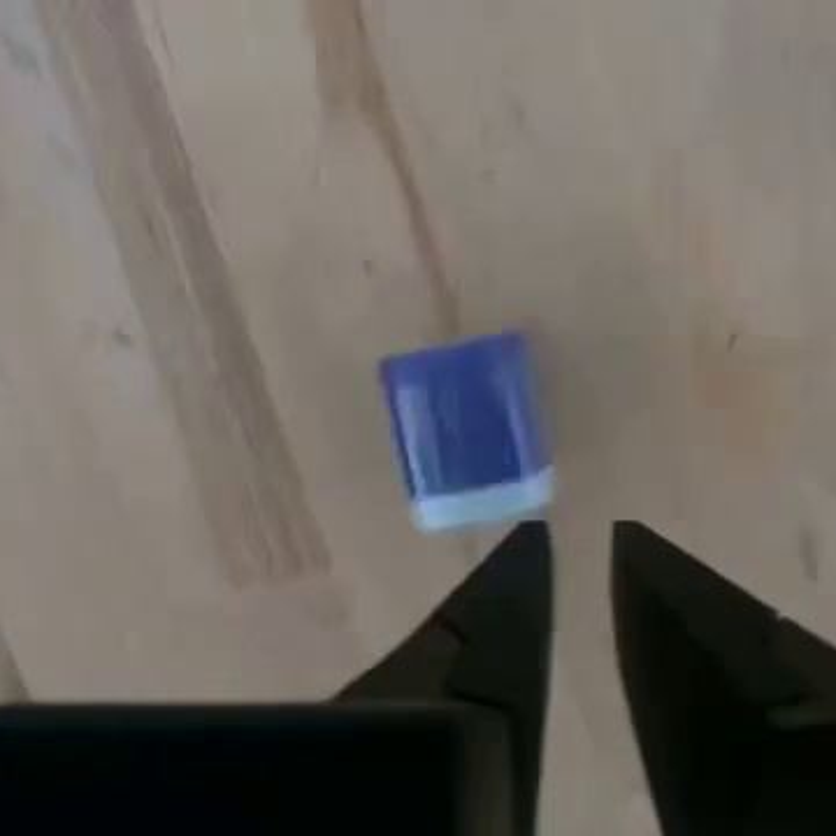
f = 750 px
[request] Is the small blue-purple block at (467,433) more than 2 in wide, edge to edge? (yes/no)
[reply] No.
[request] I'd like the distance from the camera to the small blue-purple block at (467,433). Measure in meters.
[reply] 0.135 m.
